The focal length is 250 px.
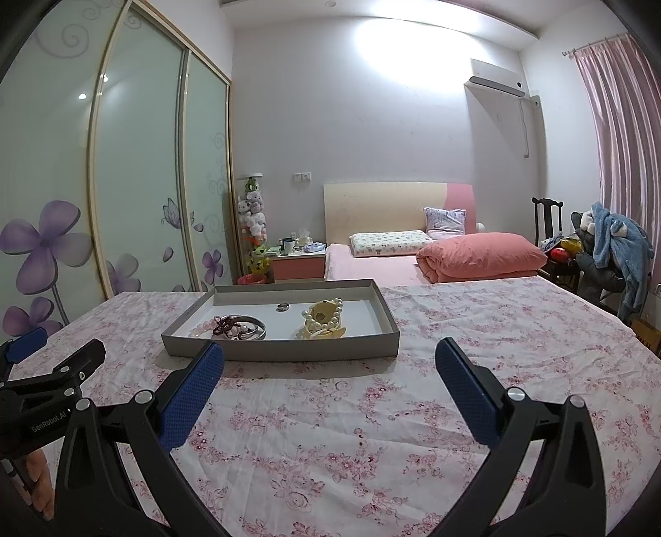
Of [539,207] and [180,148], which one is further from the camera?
[539,207]

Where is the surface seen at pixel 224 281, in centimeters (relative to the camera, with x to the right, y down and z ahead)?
(-91.4, 11.4, 208.4)

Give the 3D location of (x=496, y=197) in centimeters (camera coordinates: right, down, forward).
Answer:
(177.8, -76.0, 223.3)

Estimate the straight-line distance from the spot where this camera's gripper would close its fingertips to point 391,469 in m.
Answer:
0.13

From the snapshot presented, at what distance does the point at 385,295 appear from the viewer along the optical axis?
0.49m

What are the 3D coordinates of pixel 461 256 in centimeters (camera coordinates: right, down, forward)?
(66.0, -6.0, 116.1)

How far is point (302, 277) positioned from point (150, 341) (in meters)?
1.80

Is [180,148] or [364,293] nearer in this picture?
[364,293]

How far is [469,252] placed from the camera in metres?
1.17

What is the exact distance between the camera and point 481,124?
2.04 meters

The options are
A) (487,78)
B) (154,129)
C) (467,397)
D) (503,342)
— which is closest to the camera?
(467,397)

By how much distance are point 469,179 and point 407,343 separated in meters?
2.50

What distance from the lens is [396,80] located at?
196.6cm

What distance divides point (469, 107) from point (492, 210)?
1.15 metres

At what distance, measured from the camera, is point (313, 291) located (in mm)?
490

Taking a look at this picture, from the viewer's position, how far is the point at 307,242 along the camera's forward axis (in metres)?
2.27

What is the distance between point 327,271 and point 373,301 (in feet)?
4.17

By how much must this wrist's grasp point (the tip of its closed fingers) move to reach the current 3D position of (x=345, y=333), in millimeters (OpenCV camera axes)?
(22, 59, 235)

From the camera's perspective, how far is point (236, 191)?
7.282ft

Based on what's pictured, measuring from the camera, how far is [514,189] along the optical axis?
219.9 cm

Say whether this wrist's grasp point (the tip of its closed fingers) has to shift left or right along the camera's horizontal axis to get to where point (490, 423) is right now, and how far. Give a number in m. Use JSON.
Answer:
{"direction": "right", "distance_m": 0.046}

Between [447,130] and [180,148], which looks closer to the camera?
[180,148]

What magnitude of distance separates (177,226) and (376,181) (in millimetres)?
1722

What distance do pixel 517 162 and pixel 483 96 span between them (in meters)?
0.83

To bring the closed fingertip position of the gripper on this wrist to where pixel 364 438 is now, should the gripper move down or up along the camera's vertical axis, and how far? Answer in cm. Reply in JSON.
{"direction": "down", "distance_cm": 11.2}

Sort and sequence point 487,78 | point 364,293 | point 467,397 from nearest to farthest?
point 467,397 → point 364,293 → point 487,78

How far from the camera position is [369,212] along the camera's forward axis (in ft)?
7.38
